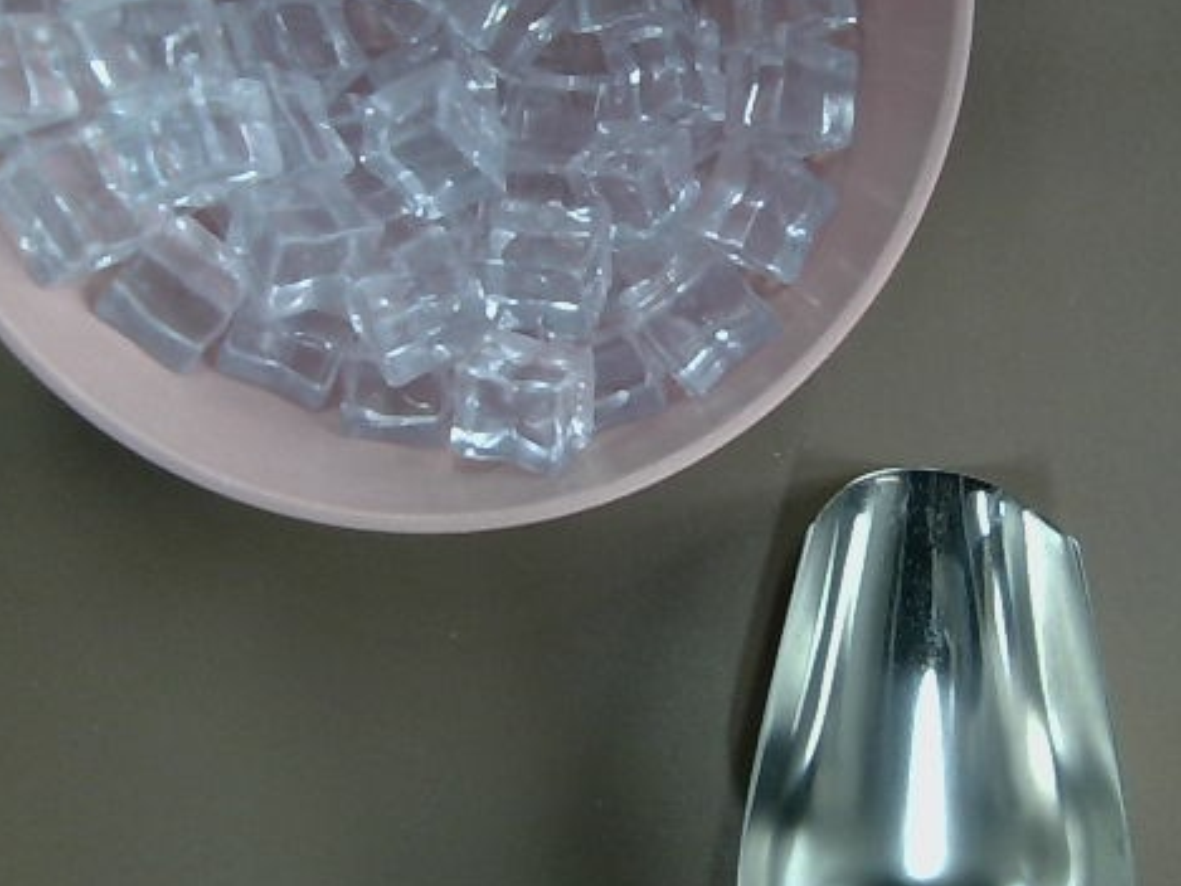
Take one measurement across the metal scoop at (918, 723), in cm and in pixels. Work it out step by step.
Physical size ≈ 9.0 cm
Edge pixels: (764, 723), (1109, 723)
Size in pixels = 1109 − 764 = 345 px
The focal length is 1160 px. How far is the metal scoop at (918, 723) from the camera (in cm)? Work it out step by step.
Depth = focal length × physical size / size in pixels = 1160 × 9.0 / 345 = 30.3 cm
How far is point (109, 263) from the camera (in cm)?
23.1
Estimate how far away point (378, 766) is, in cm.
31.7
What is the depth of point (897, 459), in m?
0.316
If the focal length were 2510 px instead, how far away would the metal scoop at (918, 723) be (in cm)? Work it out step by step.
Depth = focal length × physical size / size in pixels = 2510 × 9.0 / 345 = 65.5 cm
